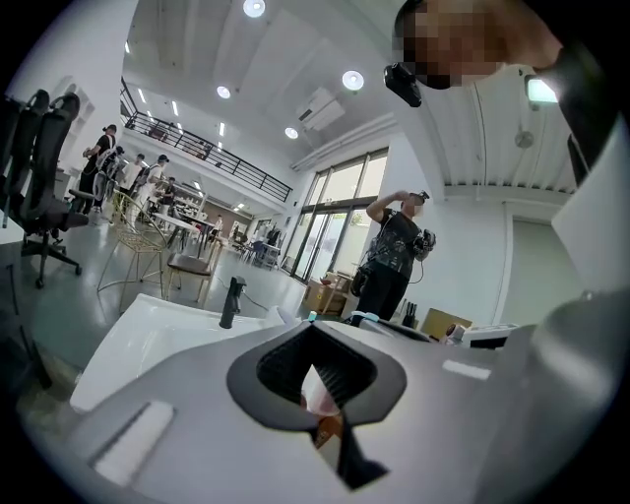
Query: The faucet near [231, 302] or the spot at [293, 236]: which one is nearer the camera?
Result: the faucet near [231, 302]
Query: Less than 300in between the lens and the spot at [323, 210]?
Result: yes
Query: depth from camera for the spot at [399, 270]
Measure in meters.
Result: approximately 1.052m
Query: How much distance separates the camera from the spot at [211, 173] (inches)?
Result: approximately 176.3in
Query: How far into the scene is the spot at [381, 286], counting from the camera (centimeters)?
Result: approximately 106.0cm
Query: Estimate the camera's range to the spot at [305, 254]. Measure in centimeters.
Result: approximately 476.3cm
